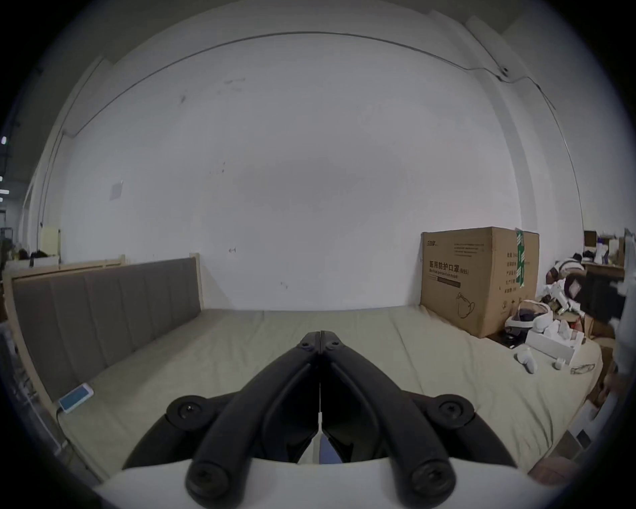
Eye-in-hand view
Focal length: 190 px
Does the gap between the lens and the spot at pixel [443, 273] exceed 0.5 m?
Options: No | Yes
Yes
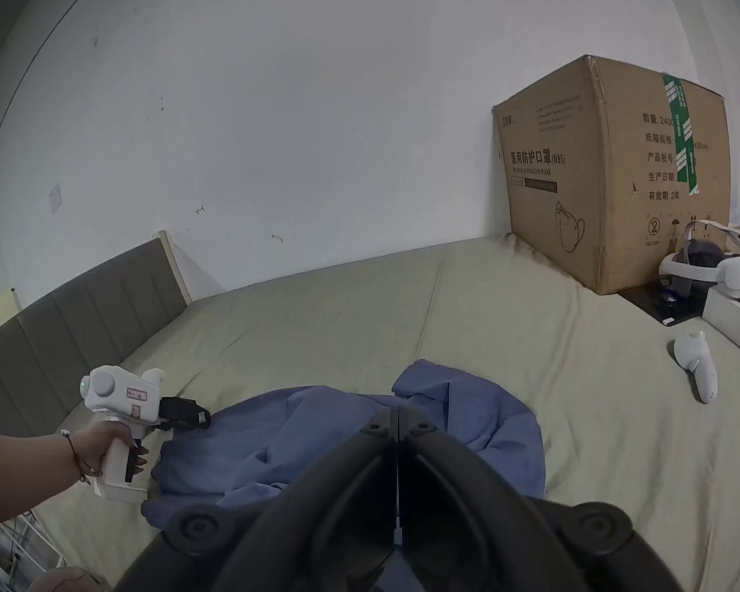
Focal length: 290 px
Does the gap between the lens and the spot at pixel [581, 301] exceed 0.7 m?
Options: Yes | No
No
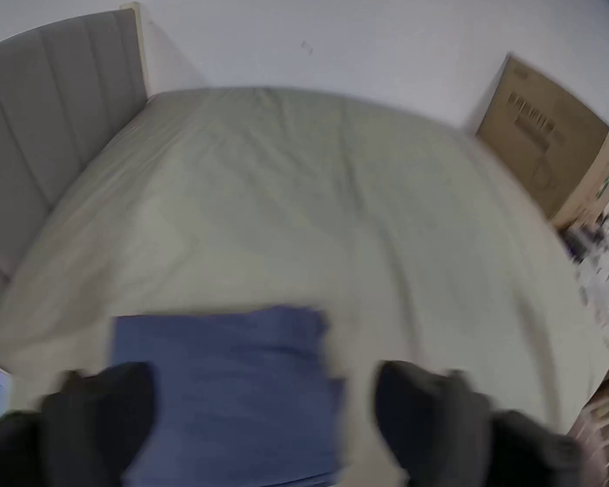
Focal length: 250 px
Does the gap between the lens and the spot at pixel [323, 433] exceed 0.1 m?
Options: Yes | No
Yes
